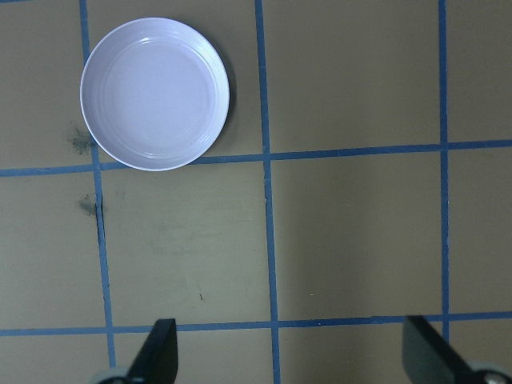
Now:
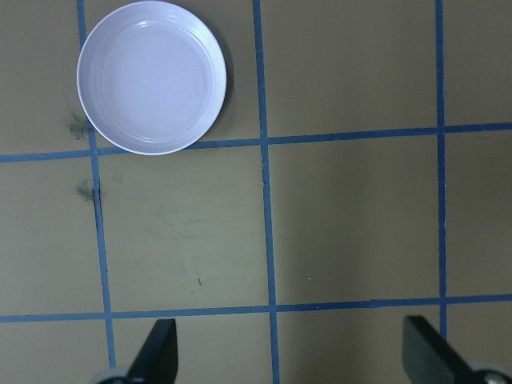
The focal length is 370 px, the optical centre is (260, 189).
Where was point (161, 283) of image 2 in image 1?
[162, 298]
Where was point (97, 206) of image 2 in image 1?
[99, 221]
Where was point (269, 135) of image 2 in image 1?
[271, 151]
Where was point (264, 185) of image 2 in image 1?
[266, 200]
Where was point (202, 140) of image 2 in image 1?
[204, 155]
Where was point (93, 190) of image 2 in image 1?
[95, 205]
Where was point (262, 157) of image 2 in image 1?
[265, 172]
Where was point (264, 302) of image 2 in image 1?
[265, 317]
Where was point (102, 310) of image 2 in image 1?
[103, 325]
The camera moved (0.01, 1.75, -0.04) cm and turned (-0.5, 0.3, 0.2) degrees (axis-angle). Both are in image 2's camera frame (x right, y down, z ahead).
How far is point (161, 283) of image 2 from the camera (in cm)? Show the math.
Same point in image 1: (162, 298)
Lens distortion: small
Without the rotation = (162, 298) rotated by (0.5, -0.3, -0.2) degrees = (161, 295)
Parallax in y = 295 − 283 = 12 px
Pixels from centre = 295 − 189 = 106 px
Depth = (focal length × move down − pixels from centre × move ahead) ÷ parallax = (370 × 1.75 − 106 × (-0.04)) ÷ 12 = (647.5 − (-4.24)) ÷ 12 = 651.74 ÷ 12 = 54.3 cm
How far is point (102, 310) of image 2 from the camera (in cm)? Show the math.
Same point in image 1: (103, 325)
Lens distortion: small
Without the rotation = (103, 325) rotated by (0.5, -0.3, -0.2) degrees = (102, 322)
Parallax in y = 322 − 310 = 12 px
Pixels from centre = 322 − 189 = 133 px
Depth = (focal length × move down − pixels from centre × move ahead) ÷ parallax = (370 × 1.75 − 133 × (-0.04)) ÷ 12 = (647.5 − (-5.32)) ÷ 12 = 652.82 ÷ 12 = 54.4 cm
